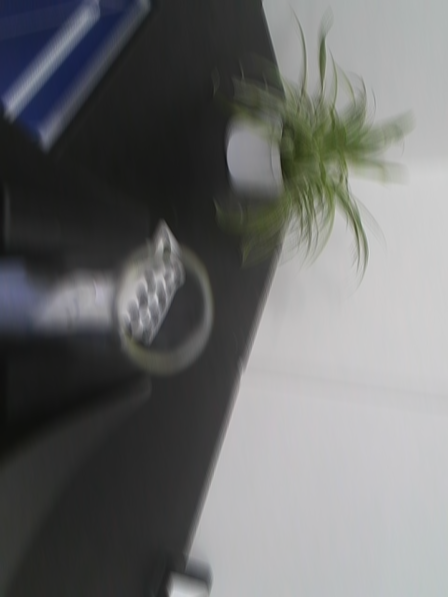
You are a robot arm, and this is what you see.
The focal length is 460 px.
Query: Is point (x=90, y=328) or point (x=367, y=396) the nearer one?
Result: Point (x=90, y=328)
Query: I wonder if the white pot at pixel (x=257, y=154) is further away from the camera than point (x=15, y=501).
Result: Yes
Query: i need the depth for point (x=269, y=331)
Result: 1.208m
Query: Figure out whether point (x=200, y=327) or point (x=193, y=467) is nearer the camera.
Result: Point (x=200, y=327)
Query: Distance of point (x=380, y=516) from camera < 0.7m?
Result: No
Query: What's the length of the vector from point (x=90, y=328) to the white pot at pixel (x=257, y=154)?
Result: 0.922m
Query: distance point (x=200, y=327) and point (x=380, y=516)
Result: 0.938m
